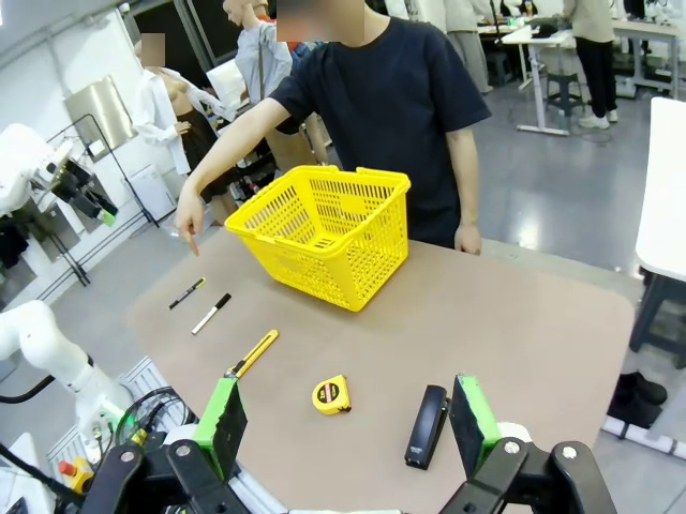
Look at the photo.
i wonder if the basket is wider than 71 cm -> no
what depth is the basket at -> approx. 99.7 cm
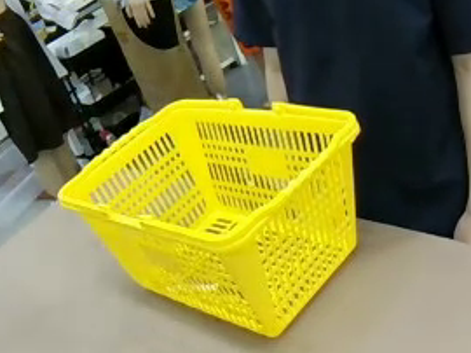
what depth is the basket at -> approx. 99.4 cm
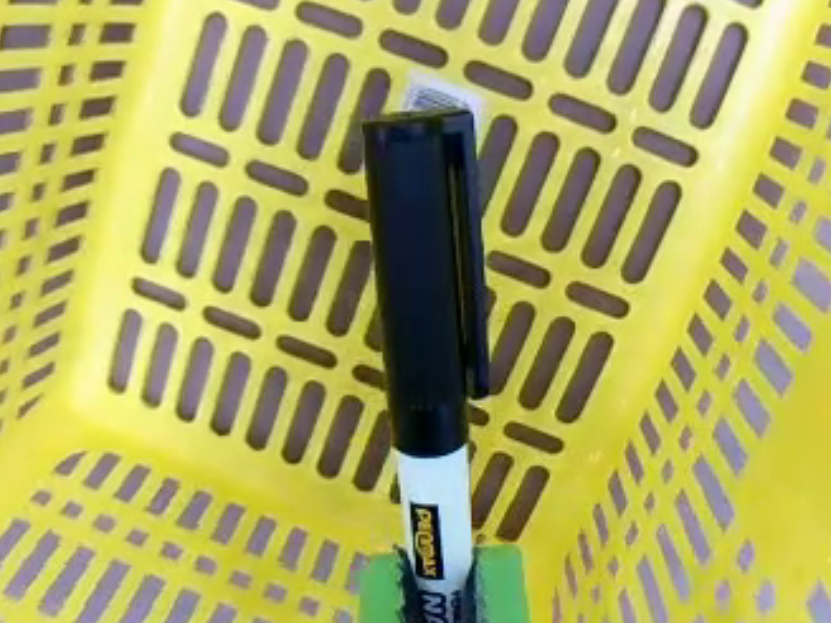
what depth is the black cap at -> approx. 11.6 cm
